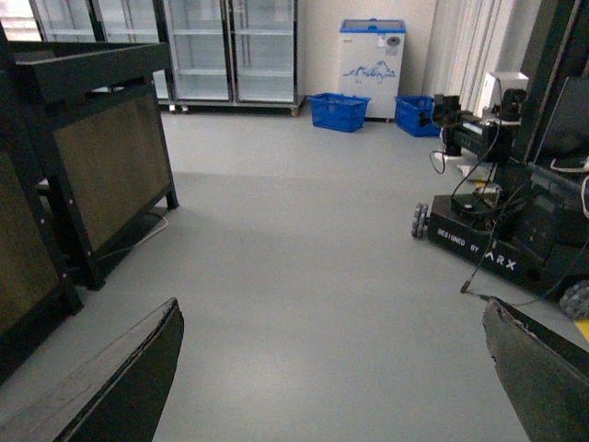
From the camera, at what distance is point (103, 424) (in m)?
0.068

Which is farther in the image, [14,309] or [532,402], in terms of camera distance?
[14,309]

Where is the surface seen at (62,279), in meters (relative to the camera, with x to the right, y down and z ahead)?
(-0.724, 0.168, 1.130)

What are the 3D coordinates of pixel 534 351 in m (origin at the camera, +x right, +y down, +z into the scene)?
(0.053, 0.028, 0.080)

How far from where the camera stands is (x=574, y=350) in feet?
0.249

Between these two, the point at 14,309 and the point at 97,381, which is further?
the point at 14,309

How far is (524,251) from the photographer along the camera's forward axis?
118.0 cm

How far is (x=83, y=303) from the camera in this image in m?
1.241

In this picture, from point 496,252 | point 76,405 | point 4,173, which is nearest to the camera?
point 76,405

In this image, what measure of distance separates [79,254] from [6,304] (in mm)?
274

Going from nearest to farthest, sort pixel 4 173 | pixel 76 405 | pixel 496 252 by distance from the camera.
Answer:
pixel 76 405 < pixel 4 173 < pixel 496 252

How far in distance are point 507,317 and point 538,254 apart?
1.242 m

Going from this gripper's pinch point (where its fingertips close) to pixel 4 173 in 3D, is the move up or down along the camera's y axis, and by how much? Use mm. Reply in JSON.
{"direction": "up", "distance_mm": 152}

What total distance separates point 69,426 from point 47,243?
120.7 cm

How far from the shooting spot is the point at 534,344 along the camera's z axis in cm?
8.0

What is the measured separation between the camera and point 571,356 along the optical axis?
2.91 inches

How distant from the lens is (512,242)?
1241mm

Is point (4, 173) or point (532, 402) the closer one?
point (532, 402)

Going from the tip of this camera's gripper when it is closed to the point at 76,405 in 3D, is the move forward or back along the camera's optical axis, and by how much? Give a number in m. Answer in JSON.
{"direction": "back", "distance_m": 0.037}

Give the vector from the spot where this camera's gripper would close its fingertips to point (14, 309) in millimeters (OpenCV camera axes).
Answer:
(-763, 205, 876)

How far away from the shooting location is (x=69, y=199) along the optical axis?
3.642ft

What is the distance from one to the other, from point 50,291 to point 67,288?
75 millimetres

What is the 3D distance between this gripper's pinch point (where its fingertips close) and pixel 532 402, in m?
0.052

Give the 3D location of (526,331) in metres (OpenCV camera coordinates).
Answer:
(0.053, 0.024, 0.082)

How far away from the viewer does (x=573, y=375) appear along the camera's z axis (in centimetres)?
7.1

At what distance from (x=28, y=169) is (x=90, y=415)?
3.749 feet
